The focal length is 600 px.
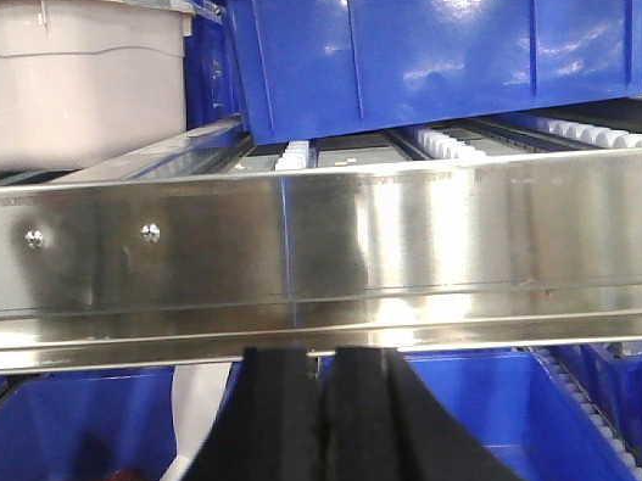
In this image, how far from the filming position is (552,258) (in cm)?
30.3

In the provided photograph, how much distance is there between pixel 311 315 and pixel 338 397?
21.6 centimetres

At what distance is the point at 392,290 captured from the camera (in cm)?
30.9

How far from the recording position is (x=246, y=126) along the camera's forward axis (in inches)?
27.41

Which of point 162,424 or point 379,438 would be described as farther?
point 162,424

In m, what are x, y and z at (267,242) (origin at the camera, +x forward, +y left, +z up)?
(0.297, 0.026, -0.001)

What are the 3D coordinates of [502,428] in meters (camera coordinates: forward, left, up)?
(0.924, -0.272, -0.282)

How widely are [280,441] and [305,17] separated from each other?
60.3cm

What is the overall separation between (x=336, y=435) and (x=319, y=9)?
59.8 centimetres

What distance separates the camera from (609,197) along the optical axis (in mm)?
291

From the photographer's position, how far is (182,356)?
319 mm

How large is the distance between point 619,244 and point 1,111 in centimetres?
47.2

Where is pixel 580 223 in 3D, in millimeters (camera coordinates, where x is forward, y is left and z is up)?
(296, -126, 8)

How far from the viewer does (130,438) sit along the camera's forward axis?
35.87 inches

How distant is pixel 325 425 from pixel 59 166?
1.601ft

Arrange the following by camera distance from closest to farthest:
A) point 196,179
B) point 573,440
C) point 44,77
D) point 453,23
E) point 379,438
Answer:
point 379,438
point 196,179
point 44,77
point 453,23
point 573,440

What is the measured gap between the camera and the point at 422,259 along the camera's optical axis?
0.304 metres

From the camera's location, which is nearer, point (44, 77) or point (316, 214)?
point (316, 214)

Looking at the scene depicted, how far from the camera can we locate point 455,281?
308 millimetres

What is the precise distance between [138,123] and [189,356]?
1.003 feet

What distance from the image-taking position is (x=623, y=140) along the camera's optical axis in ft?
1.546

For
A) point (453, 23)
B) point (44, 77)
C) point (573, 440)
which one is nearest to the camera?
point (44, 77)

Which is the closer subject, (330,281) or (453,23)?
(330,281)
